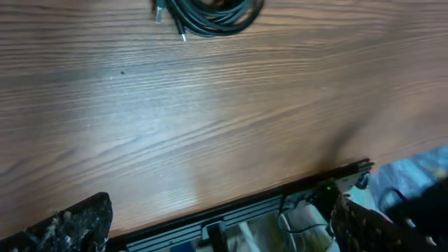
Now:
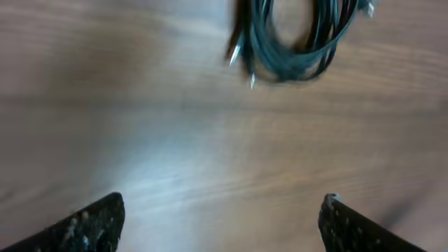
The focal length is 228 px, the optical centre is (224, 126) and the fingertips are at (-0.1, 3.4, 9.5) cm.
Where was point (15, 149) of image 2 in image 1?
out of view
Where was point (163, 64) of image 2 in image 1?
[87, 31]
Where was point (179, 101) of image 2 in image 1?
[118, 66]
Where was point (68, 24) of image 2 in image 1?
out of view
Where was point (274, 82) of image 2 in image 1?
[208, 34]
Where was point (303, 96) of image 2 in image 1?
[242, 42]
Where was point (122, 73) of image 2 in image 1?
[48, 47]
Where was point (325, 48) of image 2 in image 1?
[247, 0]
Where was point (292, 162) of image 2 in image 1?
[245, 105]
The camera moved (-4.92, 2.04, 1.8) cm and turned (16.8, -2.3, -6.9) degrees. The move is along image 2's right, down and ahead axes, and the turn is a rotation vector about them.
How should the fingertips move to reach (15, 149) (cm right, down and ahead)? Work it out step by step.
Match in image 1: out of view, so can't triangulate
Depth: about 19.8 cm
Right of the camera: about -18.5 cm
Down from the camera: about 2.0 cm
From the fingertips = (right, down, depth) - fingertips = (-18.5, 2.0, 19.8) - (-0.1, 3.4, 9.5) = (-18.4, -1.4, 10.3) cm
Between the fingers? no
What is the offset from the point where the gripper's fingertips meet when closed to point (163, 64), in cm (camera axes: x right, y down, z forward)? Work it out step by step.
Match in image 1: (87, 31)
Lens distortion: small
Without the rotation = (87, 31) rotated by (-16.8, 2.3, 6.9) degrees = (117, 90)
Parallax in x = 117 - 163 = -46 px
Pixels from centre = 117 - 224 = -107 px
Depth = (focal length * move right - pixels from centre * move ahead) / parallax = (228 * (-4.92) - (-107) * 1.8) / (-46) = (-1121.76 - (-192.6)) / (-46) = -929.16 / (-46) = 20.2 cm
Right of the camera = (x - centre x) * depth / focal length = (163 - 224) * 20.2 / 228 = -5.4 cm
Down from the camera = (y - centre y) * depth / focal length = (64 - 126) * 20.2 / 228 = -5.5 cm
From the fingertips = (right, down, depth) - fingertips = (-5.4, -5.5, 20.2) - (-0.1, 3.4, 9.5) = (-5.3, -8.9, 10.7) cm
Between the fingers? no
